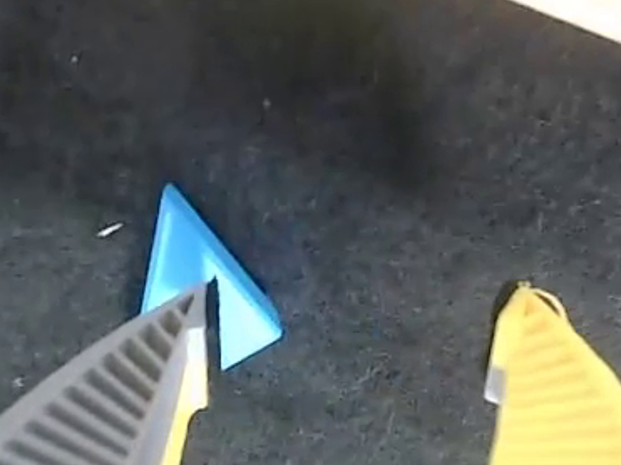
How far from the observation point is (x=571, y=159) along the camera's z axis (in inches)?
5.74

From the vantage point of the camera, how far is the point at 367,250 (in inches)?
5.71

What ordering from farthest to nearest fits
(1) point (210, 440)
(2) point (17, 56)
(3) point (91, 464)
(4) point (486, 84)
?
(1) point (210, 440) > (4) point (486, 84) > (2) point (17, 56) > (3) point (91, 464)

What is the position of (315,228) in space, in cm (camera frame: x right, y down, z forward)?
(0.1, -0.1, 14.0)

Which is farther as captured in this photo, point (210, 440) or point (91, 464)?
point (210, 440)

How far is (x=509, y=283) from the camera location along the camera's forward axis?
15.7cm

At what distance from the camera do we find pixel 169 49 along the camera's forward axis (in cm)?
11.7

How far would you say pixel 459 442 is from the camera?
17.7cm

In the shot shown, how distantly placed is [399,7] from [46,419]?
0.08m

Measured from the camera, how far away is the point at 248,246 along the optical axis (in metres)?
0.14

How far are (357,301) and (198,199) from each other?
39 mm

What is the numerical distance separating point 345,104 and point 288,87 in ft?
0.04

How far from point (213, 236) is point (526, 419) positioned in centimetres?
5.9

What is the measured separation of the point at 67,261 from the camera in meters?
0.13

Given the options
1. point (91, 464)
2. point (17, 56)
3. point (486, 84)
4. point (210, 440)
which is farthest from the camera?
point (210, 440)

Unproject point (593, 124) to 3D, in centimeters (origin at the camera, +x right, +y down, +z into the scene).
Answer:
(5.1, -2.0, 14.3)

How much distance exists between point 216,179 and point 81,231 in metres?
0.03

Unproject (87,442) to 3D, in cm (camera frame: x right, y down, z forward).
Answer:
(-2.7, 2.5, 9.1)

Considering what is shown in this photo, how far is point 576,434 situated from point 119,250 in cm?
7.8

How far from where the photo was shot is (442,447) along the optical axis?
17.6 centimetres

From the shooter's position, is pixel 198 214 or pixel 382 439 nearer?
pixel 198 214

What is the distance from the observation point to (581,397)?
0.339 feet
